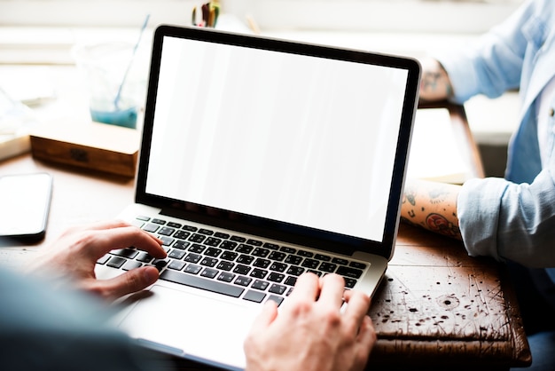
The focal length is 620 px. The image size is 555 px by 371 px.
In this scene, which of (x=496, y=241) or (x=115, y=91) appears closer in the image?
(x=496, y=241)

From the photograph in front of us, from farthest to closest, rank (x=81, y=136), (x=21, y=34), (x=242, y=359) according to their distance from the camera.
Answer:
(x=21, y=34) > (x=81, y=136) > (x=242, y=359)

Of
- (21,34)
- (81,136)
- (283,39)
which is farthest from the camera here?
(21,34)

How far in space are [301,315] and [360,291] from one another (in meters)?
0.09

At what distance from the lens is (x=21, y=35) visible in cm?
144

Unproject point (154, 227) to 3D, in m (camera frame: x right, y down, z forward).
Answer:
(-0.16, 0.05, 0.80)

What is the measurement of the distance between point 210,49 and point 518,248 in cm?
46

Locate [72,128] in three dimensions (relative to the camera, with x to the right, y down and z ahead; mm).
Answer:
(-331, -92, 997)

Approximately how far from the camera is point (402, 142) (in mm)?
710

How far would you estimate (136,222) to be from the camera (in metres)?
0.80

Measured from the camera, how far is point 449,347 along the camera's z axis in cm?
65

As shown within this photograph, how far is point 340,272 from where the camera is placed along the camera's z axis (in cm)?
72

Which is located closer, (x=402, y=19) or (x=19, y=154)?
(x=19, y=154)

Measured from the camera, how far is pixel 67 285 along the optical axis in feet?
2.17

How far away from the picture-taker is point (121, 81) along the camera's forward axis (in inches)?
40.0

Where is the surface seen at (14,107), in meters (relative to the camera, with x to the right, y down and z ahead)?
(-0.46, -0.13, 1.07)

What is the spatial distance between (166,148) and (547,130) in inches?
23.4

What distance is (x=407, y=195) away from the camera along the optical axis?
84cm

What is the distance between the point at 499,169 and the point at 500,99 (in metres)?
0.17

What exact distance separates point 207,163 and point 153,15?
82 centimetres

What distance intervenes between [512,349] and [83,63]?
0.76 metres

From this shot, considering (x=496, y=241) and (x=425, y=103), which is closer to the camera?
(x=496, y=241)

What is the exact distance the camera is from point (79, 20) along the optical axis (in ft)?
4.92
